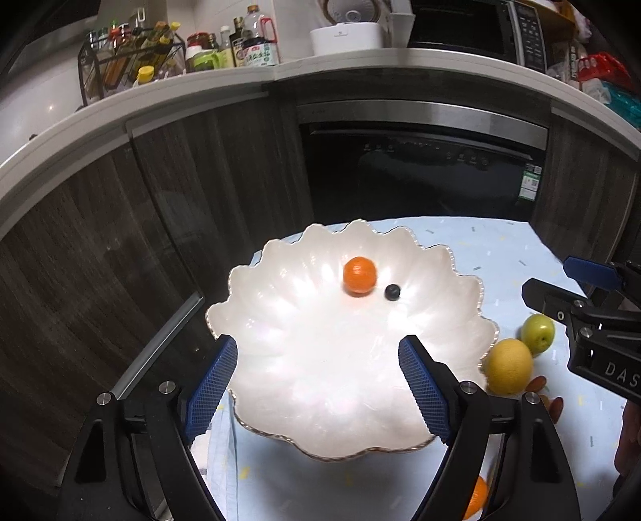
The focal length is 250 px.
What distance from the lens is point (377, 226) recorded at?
0.43 m

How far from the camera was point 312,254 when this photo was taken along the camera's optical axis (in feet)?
1.06

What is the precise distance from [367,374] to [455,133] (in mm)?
482

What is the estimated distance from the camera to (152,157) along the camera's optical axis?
11.35 inches

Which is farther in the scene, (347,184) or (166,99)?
(347,184)

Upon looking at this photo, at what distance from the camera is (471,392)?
0.07 metres

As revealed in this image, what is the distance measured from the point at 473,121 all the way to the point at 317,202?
1.504 ft

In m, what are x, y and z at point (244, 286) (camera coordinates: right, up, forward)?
(-0.083, -0.016, 0.275)

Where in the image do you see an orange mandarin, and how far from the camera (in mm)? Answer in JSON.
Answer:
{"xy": [359, 275], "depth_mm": 296}

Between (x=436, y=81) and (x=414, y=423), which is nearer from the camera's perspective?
(x=414, y=423)

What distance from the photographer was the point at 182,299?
0.41 metres

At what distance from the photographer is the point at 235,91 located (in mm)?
384

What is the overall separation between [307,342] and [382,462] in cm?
15.3

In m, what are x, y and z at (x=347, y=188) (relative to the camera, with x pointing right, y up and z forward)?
(0.076, 0.216, 0.604)

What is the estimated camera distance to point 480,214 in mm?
476

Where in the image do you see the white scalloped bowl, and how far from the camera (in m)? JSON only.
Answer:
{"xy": [304, 361], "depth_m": 0.251}

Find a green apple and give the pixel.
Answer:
(537,333)

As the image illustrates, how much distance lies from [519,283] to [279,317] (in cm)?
35.5

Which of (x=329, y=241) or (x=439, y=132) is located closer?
(x=329, y=241)

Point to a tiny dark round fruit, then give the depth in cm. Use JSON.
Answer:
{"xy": [392, 291], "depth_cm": 29.3}

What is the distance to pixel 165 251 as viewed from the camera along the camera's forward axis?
0.36 meters
